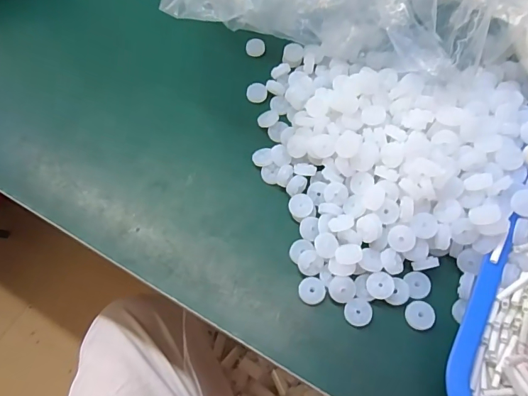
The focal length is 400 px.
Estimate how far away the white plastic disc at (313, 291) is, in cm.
32.0
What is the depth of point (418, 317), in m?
0.31
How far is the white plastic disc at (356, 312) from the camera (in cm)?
31.2
